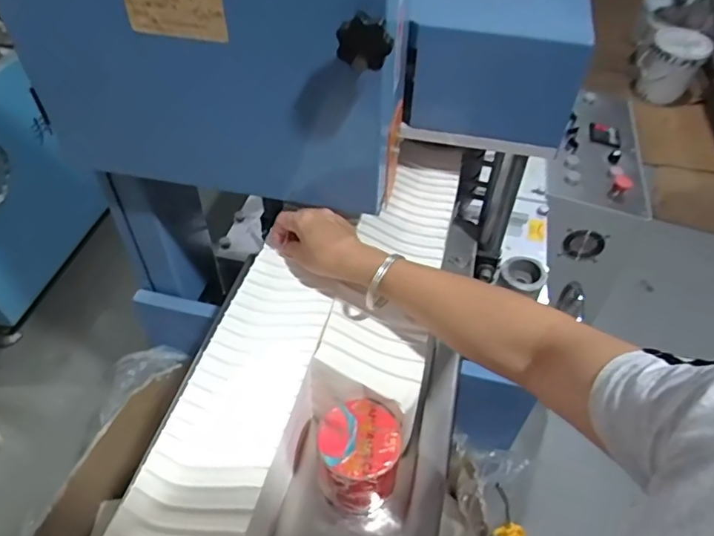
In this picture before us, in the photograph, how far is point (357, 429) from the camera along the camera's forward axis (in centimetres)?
53.4

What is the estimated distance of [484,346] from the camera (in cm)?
48.7

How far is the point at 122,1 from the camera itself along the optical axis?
0.502m

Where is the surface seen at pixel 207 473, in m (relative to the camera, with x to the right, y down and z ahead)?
(-0.134, 0.183, 0.478)

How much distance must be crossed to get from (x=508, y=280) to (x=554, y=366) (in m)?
0.508

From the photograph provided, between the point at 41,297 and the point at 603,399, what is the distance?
180.4 centimetres

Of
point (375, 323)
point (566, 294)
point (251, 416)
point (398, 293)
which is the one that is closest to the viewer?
point (398, 293)

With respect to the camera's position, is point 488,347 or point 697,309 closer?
point 488,347

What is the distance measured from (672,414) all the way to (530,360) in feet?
0.523

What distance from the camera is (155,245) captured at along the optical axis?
0.817m

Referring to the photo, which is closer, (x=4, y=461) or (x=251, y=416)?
(x=251, y=416)

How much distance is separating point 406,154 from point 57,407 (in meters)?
1.407

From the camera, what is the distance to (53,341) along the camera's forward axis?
5.875 ft

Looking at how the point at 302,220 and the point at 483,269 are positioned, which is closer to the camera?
the point at 302,220

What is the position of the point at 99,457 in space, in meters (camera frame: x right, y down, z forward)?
(-0.393, 0.290, 0.817)

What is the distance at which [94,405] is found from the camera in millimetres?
1678

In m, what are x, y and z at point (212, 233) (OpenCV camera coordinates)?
(-0.271, -0.064, 1.007)

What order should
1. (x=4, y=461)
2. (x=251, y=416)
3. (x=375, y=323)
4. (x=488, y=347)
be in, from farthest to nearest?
(x=4, y=461), (x=251, y=416), (x=375, y=323), (x=488, y=347)

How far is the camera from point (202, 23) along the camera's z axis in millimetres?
503

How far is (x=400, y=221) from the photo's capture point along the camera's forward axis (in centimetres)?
70.8

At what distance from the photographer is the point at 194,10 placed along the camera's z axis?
1.616ft

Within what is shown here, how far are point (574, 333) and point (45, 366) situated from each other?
6.010 feet

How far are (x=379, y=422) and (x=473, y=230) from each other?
0.427 metres
